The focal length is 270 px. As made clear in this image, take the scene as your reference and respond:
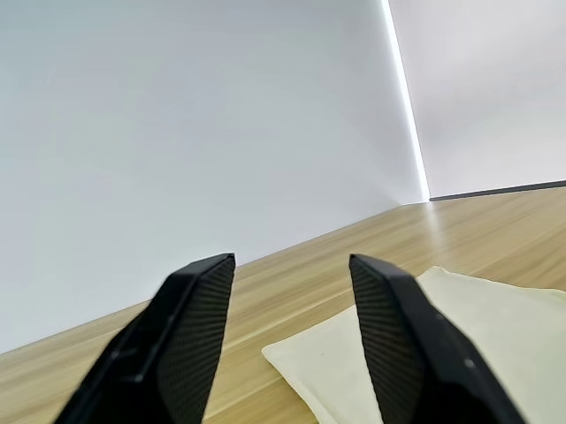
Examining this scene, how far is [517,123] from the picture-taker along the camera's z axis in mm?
713

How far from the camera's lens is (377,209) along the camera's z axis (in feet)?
2.80

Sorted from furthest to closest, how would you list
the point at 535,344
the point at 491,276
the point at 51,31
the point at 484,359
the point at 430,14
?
the point at 430,14 > the point at 51,31 > the point at 491,276 > the point at 535,344 > the point at 484,359

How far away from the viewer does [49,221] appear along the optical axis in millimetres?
538

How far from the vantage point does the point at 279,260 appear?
2.153 feet

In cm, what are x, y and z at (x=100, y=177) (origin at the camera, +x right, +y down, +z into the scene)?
(-39.6, -10.6, 56.3)

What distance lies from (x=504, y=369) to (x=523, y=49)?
32.38 inches

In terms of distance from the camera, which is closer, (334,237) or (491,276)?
(491,276)

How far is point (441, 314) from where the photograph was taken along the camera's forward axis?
62 millimetres

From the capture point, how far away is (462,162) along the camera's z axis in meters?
0.84

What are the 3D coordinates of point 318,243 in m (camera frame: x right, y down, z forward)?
(0.079, 0.042, 0.706)

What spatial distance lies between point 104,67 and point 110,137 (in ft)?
0.47

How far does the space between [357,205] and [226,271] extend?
772 mm

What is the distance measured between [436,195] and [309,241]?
510 mm

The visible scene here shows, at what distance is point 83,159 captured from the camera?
0.55 m

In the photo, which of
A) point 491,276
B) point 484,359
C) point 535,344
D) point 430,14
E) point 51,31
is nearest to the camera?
point 484,359

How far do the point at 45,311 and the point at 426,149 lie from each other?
112.0 centimetres

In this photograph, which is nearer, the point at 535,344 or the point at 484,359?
the point at 484,359

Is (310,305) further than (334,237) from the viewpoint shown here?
No

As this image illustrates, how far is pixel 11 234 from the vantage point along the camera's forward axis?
51.8 cm

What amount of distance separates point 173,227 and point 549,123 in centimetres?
95.9

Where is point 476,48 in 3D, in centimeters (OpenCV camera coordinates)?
(51.3, -49.2, 72.8)

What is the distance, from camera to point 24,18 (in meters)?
0.51
